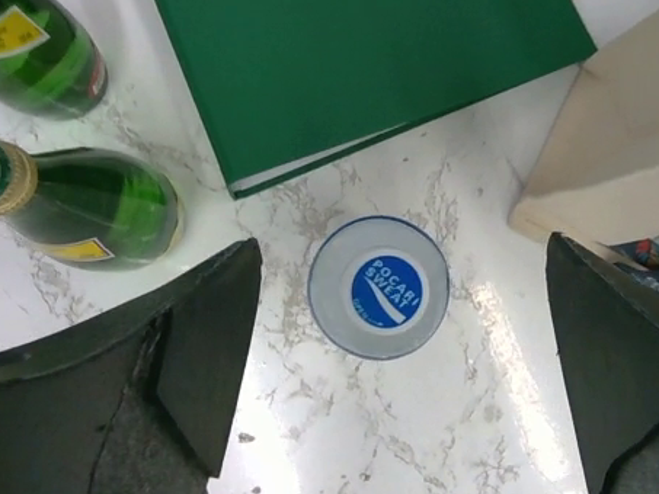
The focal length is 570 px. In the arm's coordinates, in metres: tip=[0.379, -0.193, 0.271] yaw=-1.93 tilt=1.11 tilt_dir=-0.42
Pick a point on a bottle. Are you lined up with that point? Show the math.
Bottle: at (8, 38)
Going straight down, the gripper lands at: (386, 267)
Error right in the picture ≈ -0.186 m
Error up in the picture ≈ 0.120 m
Picture right, in the arm's axes = (cos(yaw), sin(yaw)) = (cos(-1.93), sin(-1.93)) = (-0.352, -0.936)
Picture up, in the arm's axes = (-sin(yaw), cos(yaw)) = (0.936, -0.352)
Move = error right · picture right + error up · picture up = -0.186 · (-0.352, -0.936) + 0.120 · (0.936, -0.352) = (0.178, 0.132) m
Target = tip + move = (0.379, -0.193) + (0.178, 0.132) = (0.557, -0.061) m
Distance to move = √(0.178² + 0.132²) = 0.222 m
Lined up (within 0.02 m)? 0.222 ≥ 0.02, so no
